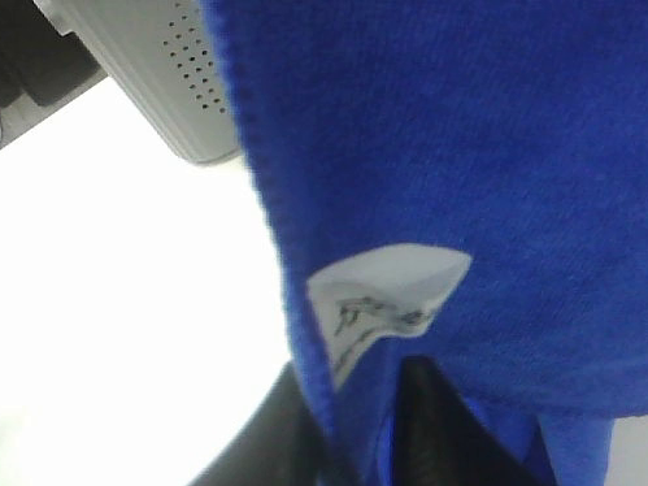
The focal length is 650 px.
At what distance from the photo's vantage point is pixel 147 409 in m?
0.424

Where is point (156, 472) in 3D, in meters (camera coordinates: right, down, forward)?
(-0.100, 0.137, 0.397)

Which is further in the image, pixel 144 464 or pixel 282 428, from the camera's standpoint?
pixel 144 464

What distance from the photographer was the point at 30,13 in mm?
1989

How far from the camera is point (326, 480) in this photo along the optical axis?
100 mm

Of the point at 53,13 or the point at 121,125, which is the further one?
the point at 121,125

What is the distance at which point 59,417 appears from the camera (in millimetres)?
444

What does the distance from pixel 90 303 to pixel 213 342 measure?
0.119 meters

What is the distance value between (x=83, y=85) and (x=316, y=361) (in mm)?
2277

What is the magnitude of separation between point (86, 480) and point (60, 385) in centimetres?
7.8

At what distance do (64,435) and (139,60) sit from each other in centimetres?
25.8

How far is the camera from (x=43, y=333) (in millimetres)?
495

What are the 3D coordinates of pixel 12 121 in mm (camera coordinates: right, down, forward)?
(-991, -388, 2133)

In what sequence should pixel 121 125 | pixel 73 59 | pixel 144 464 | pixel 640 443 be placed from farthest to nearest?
1. pixel 73 59
2. pixel 121 125
3. pixel 144 464
4. pixel 640 443

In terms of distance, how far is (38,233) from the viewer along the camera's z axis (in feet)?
1.852

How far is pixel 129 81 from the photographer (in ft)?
1.584

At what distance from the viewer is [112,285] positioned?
50.0 centimetres

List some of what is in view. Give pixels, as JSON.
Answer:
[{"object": "small white label", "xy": [381, 291]}, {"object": "towel", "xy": [523, 143]}]
